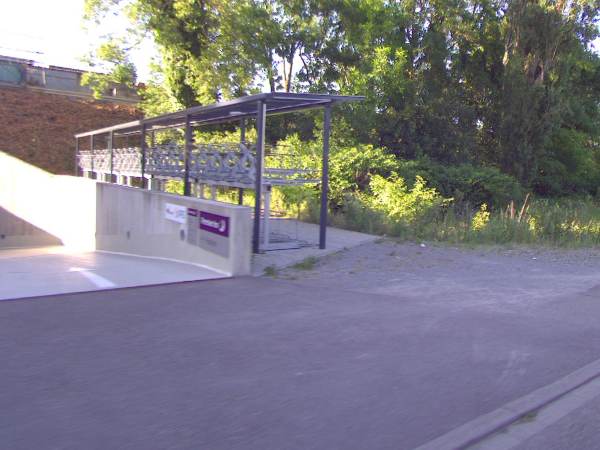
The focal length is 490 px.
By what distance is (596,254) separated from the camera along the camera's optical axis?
1068cm

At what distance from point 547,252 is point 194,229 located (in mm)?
7753

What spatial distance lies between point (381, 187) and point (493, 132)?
26394 mm

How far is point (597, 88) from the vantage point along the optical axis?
47.0 metres

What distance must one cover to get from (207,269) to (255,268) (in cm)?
72

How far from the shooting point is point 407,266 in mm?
8644

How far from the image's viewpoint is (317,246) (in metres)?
10.5

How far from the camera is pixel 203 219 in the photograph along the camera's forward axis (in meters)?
8.37

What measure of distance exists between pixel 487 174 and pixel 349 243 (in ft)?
65.7

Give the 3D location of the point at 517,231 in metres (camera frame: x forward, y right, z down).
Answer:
(12.77, 5.87, 0.19)

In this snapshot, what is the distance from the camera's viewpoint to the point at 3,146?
28.0m

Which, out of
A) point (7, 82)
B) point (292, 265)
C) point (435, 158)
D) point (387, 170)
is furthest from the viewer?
point (7, 82)

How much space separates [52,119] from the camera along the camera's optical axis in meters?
32.2

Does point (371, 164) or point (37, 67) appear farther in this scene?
point (37, 67)

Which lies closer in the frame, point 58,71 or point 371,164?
point 371,164

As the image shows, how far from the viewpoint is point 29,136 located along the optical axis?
29.9 metres

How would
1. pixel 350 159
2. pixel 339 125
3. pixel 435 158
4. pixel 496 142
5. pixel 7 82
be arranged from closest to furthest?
pixel 350 159 < pixel 339 125 < pixel 435 158 < pixel 7 82 < pixel 496 142

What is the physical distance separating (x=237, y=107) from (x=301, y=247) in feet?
12.8

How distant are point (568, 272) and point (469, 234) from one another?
14.8ft

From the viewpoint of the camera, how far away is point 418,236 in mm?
12367

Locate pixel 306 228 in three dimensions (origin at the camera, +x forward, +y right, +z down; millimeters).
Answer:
(13490, 216, 88)

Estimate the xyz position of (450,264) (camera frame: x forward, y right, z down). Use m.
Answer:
(8.92, 2.79, 0.71)

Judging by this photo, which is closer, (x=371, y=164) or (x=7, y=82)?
(x=371, y=164)
